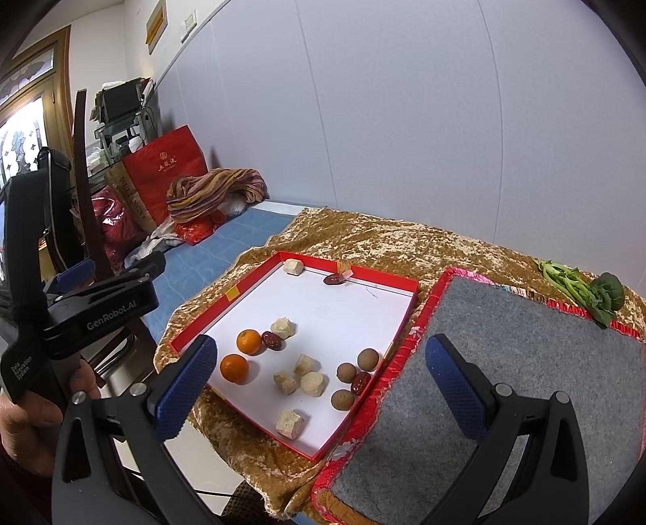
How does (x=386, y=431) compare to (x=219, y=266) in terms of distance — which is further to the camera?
(x=219, y=266)

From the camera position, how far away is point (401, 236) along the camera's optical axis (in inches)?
17.92

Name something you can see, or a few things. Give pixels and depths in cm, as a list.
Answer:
- red tray (365, 276): 38.0 cm

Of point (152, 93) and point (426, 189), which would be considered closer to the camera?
point (426, 189)

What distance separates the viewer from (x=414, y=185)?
455mm

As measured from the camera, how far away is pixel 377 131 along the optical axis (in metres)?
0.437

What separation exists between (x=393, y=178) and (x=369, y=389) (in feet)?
1.329

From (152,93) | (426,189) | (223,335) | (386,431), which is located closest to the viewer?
(386,431)

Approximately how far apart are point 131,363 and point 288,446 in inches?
40.83

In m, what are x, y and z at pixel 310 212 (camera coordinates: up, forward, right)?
(0.145, 0.617, -0.026)

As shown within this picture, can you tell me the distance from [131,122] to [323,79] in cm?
110.2

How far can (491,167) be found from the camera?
331mm

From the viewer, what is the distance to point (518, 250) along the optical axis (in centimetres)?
36.6

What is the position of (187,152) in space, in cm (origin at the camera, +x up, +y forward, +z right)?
(41.3, 72.2, -46.7)

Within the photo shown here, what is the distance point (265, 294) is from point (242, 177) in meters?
0.471

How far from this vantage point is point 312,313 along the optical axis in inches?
13.85

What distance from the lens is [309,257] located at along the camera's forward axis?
17.14 inches

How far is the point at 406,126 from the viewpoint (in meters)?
0.393
